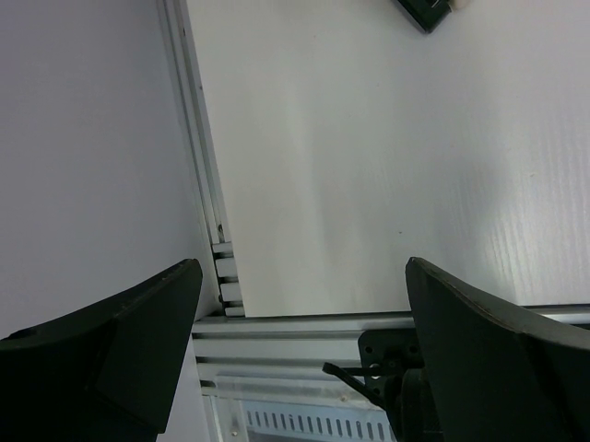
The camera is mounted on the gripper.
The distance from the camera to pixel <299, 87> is 34.2 centimeters.
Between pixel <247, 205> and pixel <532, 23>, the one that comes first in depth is pixel <532, 23>.
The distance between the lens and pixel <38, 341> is 6.6 centimeters.
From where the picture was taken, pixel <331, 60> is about 32.6 centimeters away.
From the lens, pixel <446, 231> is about 30.1 centimeters away.
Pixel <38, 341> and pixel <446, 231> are 29.1 centimeters apart.
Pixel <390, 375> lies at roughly 32.9 centimeters from the camera.
